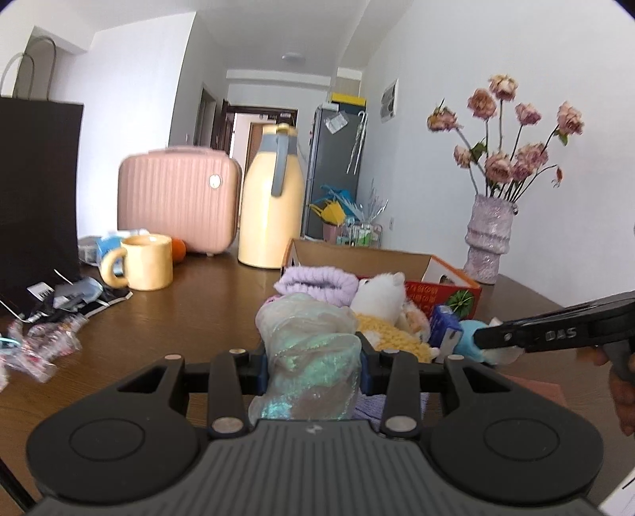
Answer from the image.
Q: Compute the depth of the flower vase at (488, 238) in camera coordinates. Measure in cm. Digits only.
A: 70.6
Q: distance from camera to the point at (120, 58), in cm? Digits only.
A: 206.0
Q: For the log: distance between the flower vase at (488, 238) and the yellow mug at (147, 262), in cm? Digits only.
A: 79.6
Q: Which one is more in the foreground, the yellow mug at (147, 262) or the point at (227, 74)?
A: yellow mug at (147, 262)
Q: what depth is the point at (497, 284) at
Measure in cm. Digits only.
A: 75.1
